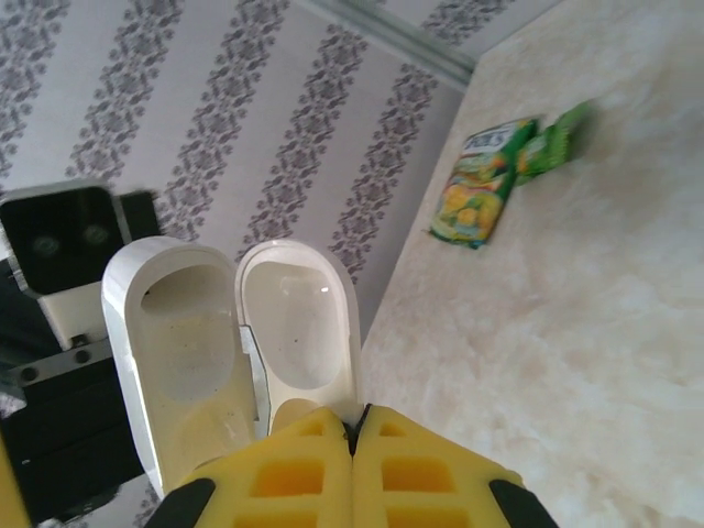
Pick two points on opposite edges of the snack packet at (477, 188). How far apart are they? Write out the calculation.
Actual size: about 14.4 cm
Edges: (455, 243), (505, 123)
Size in the image = sqrt((505 - 455)^2 + (243 - 123)^2) = 130 px
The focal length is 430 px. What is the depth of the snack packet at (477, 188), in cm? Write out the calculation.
Depth = focal length * actual size / size in the image = 430 * 14.4 / 130 = 47.6 cm
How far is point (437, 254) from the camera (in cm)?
56.7
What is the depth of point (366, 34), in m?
0.69
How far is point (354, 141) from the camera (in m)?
0.71
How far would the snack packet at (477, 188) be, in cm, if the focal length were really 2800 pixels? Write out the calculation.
Depth = focal length * actual size / size in the image = 2800 * 14.4 / 130 = 310.2 cm
